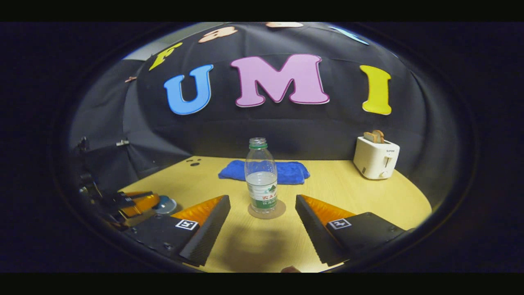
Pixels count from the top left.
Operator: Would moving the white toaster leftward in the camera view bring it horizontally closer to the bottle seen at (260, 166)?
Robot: yes
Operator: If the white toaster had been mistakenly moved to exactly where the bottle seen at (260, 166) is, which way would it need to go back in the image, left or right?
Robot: right
